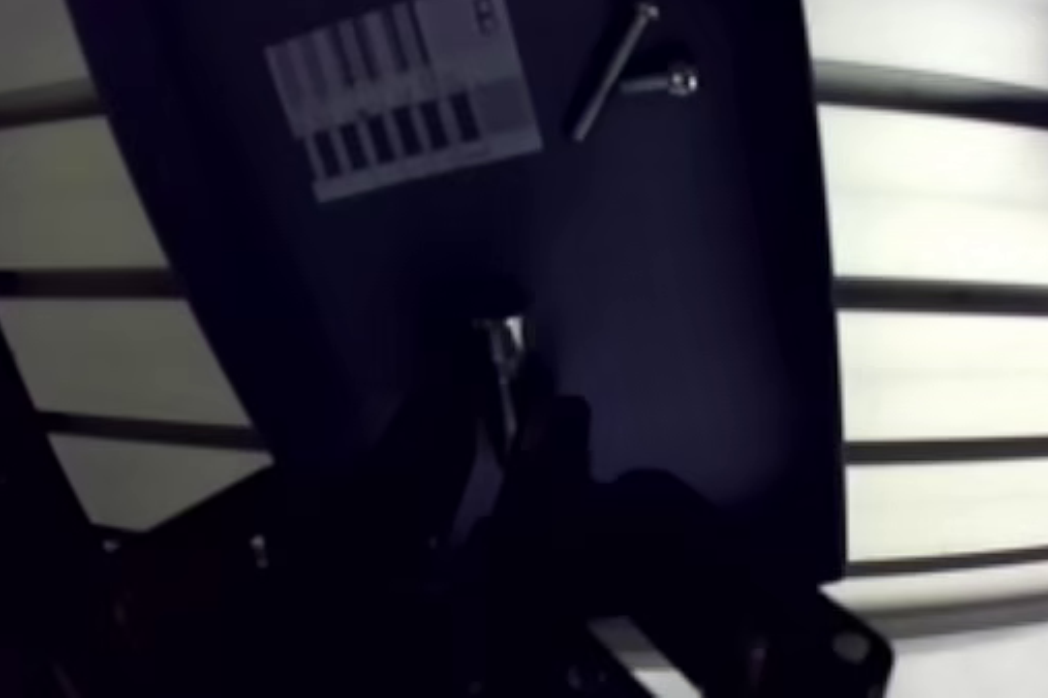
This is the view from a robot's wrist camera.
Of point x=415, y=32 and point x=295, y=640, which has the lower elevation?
point x=415, y=32
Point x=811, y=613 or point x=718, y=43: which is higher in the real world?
point x=811, y=613
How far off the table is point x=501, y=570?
0.081 m
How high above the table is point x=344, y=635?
0.096 m
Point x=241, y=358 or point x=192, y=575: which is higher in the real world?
point x=192, y=575
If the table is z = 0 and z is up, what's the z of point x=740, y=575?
0.082 m
